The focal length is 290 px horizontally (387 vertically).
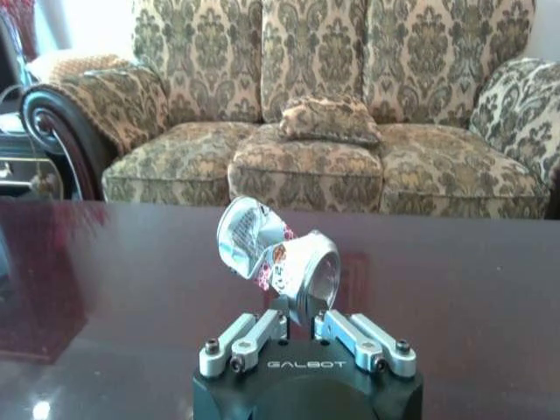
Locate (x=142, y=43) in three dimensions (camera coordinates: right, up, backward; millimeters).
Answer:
(-781, 709, -1568)

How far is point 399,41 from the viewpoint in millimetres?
1398

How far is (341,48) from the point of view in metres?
1.452

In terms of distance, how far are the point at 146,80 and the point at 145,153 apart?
53.5 centimetres

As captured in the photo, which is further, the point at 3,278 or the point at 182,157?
the point at 182,157

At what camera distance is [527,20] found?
4.295 feet

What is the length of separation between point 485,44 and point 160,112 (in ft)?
5.416

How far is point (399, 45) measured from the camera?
1.400 m

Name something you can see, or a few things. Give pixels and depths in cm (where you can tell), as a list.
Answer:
- crushed silver can (280, 262)
- small cushion (332, 120): 114.6 cm

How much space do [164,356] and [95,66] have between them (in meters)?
1.661

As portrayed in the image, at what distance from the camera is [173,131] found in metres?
1.426

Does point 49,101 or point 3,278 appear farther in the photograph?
point 49,101

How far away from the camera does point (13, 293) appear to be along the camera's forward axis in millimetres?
479

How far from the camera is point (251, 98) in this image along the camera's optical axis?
5.106 ft

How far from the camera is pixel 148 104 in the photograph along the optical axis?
1467 millimetres

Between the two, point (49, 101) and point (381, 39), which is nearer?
point (49, 101)

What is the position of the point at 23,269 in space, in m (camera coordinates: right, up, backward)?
(-0.491, -0.079, -0.533)

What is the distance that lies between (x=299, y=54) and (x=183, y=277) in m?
1.228
